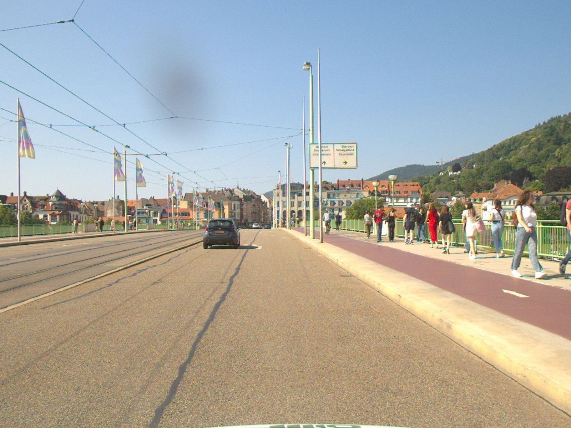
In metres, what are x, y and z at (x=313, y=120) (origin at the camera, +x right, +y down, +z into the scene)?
(1.77, -5.72, 36.85)

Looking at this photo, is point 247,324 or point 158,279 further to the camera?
point 158,279

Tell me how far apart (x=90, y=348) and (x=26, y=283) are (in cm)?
731

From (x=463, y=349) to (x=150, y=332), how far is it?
152 inches

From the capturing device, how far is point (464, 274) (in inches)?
484

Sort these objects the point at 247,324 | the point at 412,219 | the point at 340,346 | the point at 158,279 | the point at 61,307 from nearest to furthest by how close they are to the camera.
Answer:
the point at 340,346, the point at 247,324, the point at 61,307, the point at 158,279, the point at 412,219

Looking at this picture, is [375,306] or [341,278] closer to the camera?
[375,306]

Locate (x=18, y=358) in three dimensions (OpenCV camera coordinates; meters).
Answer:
(-2.84, 1.46, 6.11)

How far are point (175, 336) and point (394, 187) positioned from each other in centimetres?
2833

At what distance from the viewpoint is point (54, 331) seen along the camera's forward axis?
7496 mm

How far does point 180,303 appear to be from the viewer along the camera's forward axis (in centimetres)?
986

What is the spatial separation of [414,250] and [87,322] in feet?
46.3

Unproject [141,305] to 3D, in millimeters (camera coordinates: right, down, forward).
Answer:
(-2418, 1460, 9685)

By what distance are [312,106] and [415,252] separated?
63.9ft

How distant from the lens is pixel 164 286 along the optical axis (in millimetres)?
12238

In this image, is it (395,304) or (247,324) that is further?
(395,304)

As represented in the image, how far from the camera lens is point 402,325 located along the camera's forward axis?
799cm

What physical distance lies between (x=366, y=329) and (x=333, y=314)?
4.18 ft

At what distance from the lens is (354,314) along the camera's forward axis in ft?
29.7

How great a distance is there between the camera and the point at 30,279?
45.2 feet

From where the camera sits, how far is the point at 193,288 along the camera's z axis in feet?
39.4

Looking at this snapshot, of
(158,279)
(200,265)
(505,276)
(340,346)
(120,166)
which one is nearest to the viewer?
(340,346)

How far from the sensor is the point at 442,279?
1151cm
